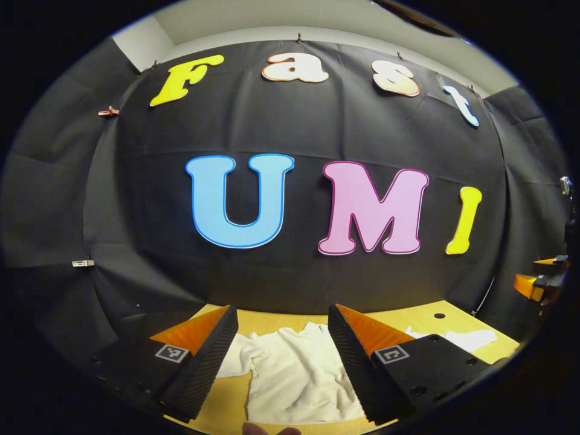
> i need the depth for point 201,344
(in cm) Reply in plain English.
The camera is separated from point 201,344 by 7.7 cm.
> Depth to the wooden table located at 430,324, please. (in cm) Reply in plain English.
The camera is separated from the wooden table located at 430,324 by 47.4 cm.
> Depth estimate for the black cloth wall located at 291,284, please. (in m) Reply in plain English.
In camera coordinates, the black cloth wall located at 291,284 has a depth of 0.623 m.
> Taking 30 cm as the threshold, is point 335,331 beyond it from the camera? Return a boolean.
false
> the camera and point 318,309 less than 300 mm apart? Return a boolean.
false
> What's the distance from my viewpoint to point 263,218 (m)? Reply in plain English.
Relative to the camera, point 263,218 sits at a depth of 0.564 m.
